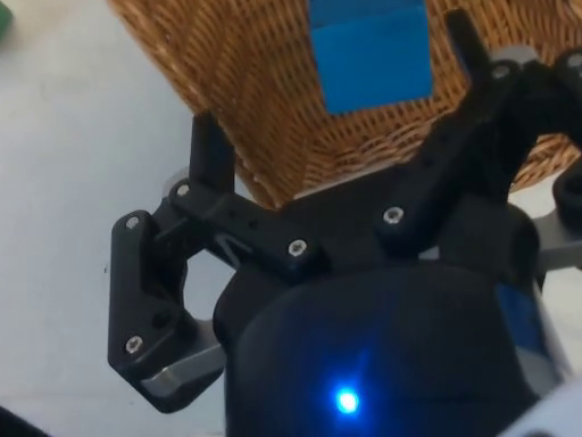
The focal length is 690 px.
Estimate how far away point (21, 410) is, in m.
0.710
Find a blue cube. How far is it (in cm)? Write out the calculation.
Pixel: (367, 15)
Endpoints: (313, 45), (427, 22)
Apparent span = sqrt((427 - 313)^2 + (45 - 22)^2) = 116 px
Actual span ≈ 5.0 cm
Depth = focal length * actual span / apparent span = 690 * 5.0 / 116 = 29.7 cm
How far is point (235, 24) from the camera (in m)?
0.365
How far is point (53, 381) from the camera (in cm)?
66.7
